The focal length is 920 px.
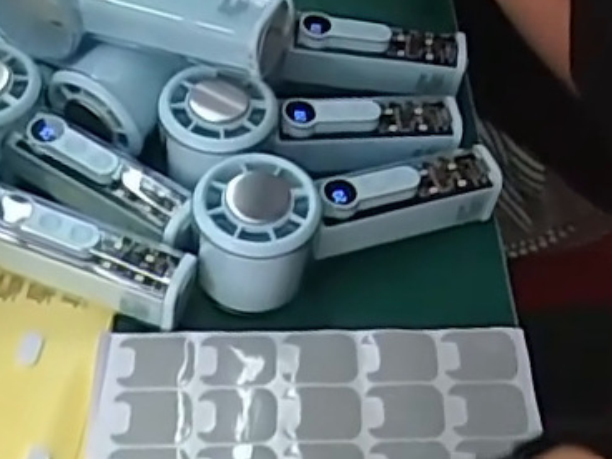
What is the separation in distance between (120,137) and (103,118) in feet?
0.042

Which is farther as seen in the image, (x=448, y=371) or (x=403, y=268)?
(x=403, y=268)

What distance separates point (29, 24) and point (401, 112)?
0.196 metres

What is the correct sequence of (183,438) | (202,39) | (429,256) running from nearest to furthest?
(183,438) < (202,39) < (429,256)

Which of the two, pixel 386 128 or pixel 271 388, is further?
pixel 386 128

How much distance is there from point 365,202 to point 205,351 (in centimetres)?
10.3

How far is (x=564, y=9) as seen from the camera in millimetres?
523

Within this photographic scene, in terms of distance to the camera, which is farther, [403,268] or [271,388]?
[403,268]

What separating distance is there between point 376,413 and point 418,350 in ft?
0.125

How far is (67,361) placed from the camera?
1.415ft

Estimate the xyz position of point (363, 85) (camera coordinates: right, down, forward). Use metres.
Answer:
(0.033, -0.083, 0.528)

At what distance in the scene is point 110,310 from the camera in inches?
17.34

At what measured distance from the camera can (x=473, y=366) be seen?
422mm

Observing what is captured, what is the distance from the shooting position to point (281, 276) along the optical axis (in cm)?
41.9

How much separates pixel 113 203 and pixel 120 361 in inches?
3.04

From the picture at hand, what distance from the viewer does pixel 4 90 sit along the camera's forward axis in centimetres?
45.6

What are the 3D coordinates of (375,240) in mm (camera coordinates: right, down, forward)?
(35, 5, 458)

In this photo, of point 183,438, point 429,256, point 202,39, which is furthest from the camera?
point 429,256

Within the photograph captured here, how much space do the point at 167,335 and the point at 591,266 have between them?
0.499 meters

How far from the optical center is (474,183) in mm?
464

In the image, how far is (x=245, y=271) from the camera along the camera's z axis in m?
0.414

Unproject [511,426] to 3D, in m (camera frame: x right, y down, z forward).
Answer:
(0.091, 0.087, 0.406)

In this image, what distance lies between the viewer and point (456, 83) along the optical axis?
1.721 ft
